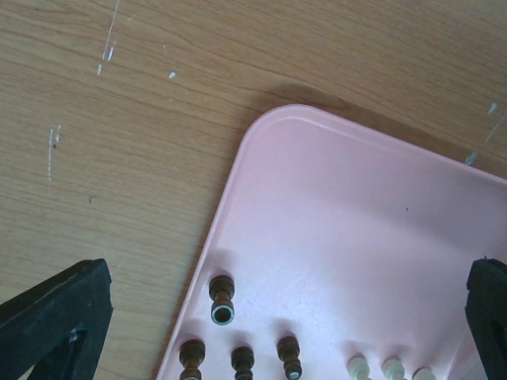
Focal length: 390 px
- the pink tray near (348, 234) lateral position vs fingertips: 0.040 metres to the right
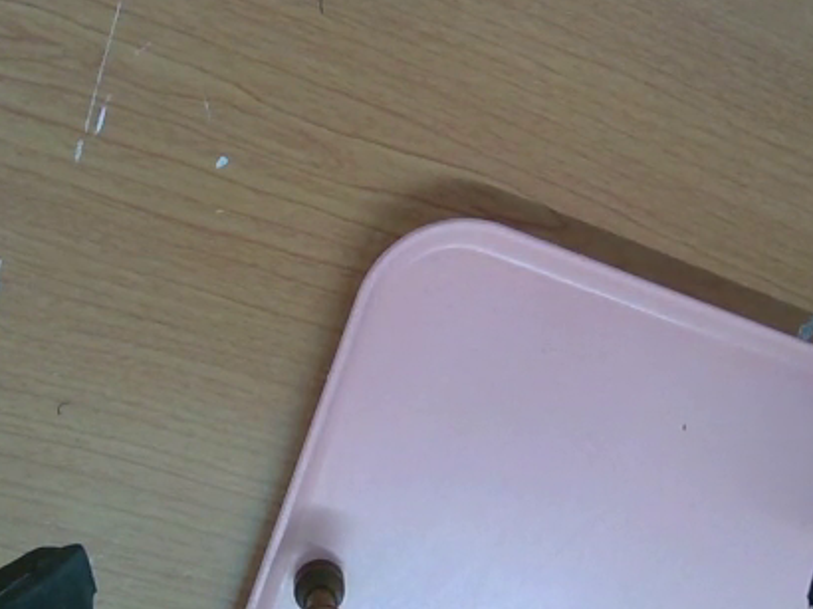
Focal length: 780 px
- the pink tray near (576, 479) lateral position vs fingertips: 0.043 metres to the right
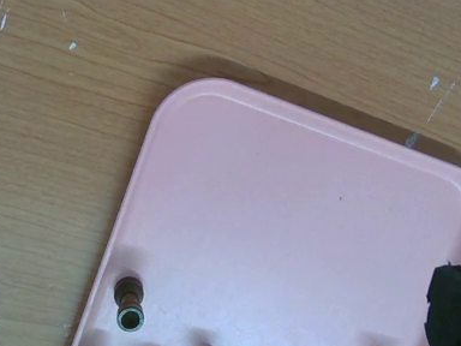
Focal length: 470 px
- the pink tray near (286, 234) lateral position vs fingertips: 0.045 metres to the right
